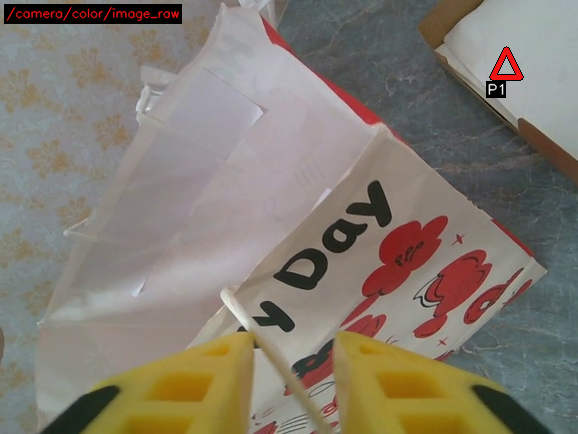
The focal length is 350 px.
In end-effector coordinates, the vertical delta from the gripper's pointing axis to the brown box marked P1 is 57 millimeters up.
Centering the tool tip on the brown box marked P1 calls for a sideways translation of 186 millimeters right.
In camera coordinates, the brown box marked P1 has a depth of 304 millimeters.
